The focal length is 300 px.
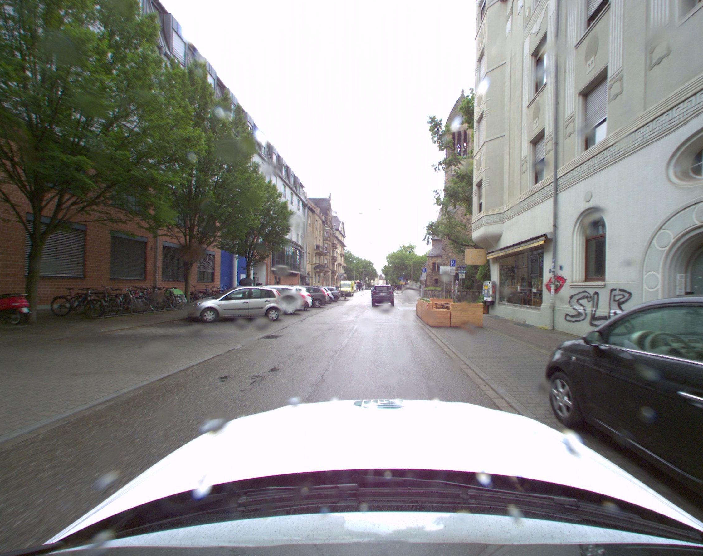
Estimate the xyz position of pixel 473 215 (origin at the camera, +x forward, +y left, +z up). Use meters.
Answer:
(17.16, -7.10, 3.58)

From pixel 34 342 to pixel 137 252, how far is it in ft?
39.7

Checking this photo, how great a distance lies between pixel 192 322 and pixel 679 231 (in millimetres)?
14800

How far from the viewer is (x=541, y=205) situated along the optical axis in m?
10.9

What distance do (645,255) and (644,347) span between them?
230 inches

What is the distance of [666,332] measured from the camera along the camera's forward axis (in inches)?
94.4

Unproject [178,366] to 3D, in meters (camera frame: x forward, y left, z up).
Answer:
(6.22, 3.38, -1.73)

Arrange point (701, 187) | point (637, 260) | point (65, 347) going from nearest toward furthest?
point (701, 187)
point (637, 260)
point (65, 347)

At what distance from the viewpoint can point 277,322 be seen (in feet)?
44.2

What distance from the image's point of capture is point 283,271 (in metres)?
43.7

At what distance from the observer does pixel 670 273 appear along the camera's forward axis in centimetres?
583

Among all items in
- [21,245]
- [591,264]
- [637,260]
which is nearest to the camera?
[637,260]

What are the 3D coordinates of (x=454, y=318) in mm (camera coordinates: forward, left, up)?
(11166, -3937, -1513)

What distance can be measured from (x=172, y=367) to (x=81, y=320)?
7.75 m

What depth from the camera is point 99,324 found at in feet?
34.7

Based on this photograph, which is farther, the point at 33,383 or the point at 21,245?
the point at 21,245

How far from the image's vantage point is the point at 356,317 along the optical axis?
15181mm

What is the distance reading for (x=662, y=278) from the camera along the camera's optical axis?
19.6 ft

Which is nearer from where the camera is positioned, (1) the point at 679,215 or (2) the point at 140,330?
(1) the point at 679,215

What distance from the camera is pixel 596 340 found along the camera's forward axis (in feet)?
8.54

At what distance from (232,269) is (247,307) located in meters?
19.0

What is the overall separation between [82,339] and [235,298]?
499 centimetres

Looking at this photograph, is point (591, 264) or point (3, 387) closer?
point (3, 387)
